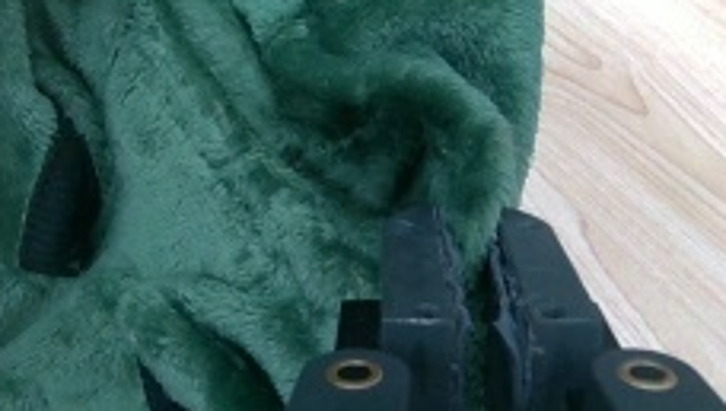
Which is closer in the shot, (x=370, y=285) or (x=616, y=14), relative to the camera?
(x=370, y=285)

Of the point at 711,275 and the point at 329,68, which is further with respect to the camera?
the point at 711,275

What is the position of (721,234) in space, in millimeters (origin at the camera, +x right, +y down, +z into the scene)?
(121, 10, 226)

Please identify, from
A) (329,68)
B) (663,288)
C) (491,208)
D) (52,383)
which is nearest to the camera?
(491,208)

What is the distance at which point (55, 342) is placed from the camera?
0.527 feet

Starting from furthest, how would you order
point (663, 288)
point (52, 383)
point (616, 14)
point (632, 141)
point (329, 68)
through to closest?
point (616, 14) > point (632, 141) > point (663, 288) > point (52, 383) > point (329, 68)

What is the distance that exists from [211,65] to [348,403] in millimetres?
95

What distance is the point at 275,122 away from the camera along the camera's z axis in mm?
136

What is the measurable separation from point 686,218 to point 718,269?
0.066 ft

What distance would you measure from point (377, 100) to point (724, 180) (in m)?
0.171

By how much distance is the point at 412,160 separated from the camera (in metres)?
0.121

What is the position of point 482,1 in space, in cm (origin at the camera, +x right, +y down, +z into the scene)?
(2.1, -3.5, 11.9)

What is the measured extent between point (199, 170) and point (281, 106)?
0.066ft

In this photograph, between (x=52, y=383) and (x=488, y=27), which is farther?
(x=52, y=383)

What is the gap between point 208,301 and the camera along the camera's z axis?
0.124m

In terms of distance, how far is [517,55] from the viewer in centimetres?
11.7

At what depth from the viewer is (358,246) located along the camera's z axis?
11.5 cm

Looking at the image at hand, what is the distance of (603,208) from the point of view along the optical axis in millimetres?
232

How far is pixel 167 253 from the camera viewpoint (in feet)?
0.445

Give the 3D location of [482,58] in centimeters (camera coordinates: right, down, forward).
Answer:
(2.0, -2.5, 11.6)

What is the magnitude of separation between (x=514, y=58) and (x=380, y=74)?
23 mm

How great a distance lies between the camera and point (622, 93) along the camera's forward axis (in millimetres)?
253
